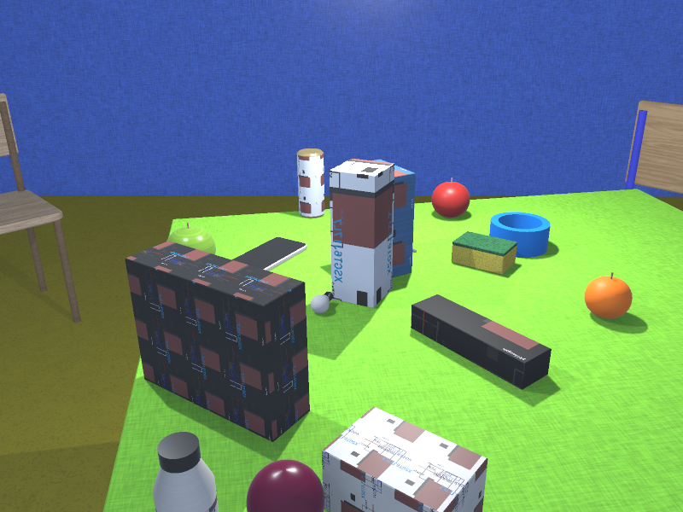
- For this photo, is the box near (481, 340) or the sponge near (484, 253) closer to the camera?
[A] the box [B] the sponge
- A
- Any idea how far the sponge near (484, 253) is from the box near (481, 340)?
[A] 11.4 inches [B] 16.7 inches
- A
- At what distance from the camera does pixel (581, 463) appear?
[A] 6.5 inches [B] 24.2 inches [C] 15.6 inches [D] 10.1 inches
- B
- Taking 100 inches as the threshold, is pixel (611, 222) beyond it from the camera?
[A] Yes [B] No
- B
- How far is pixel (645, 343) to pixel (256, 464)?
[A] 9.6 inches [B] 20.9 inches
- B
